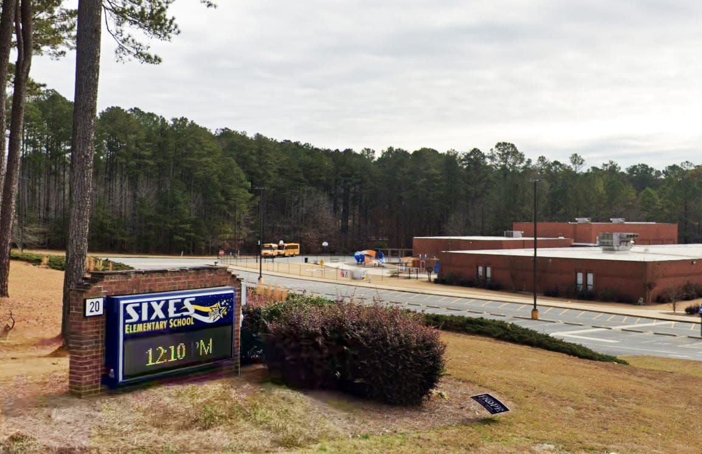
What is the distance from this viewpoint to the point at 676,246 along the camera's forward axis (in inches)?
3135

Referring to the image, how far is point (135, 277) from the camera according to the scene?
1219 centimetres

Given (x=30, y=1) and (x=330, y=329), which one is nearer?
(x=330, y=329)

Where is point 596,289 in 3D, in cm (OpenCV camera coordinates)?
(2153, 550, 5284)

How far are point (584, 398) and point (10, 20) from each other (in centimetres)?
2235

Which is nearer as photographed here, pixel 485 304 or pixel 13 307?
pixel 13 307

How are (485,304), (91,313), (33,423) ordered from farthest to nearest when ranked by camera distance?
(485,304) → (91,313) → (33,423)

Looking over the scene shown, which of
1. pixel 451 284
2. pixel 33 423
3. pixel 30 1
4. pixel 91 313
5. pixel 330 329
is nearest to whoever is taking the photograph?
pixel 33 423

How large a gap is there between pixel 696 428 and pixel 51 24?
2850cm

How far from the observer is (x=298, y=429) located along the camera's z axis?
397 inches

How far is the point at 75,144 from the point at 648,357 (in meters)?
23.7

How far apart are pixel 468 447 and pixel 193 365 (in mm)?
5910

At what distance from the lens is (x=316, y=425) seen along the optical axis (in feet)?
34.9

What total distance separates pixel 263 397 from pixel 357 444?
2.66m

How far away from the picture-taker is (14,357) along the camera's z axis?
1572 centimetres

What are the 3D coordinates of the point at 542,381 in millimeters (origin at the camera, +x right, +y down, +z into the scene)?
(5212, 4212, 16359)

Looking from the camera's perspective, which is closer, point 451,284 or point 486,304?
point 486,304

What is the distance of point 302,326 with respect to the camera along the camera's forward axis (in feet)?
43.5

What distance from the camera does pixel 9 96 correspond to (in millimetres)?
37406

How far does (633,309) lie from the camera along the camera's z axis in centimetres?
4606

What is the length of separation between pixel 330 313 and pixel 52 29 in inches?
847

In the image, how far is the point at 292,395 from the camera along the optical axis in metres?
12.1

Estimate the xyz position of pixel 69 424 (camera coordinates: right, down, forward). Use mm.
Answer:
(-4431, 3107, 9469)
